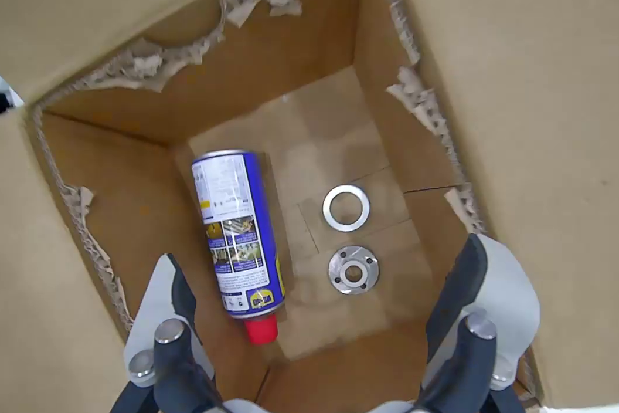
the blue spray can near 236,232 how wide
Spell it out.
Answer:
Six centimetres
gripper aperture needed for the holed metal flange near 354,270? Spell it out.
Answer:
Six centimetres
What's the span of the blue spray can near 236,232 along its longest direction? Spell it out.
Answer:
Nineteen centimetres
Is the holed metal flange near 354,270 nearer the camera than the open box near 547,119, or is it the reverse?
Answer:
The open box
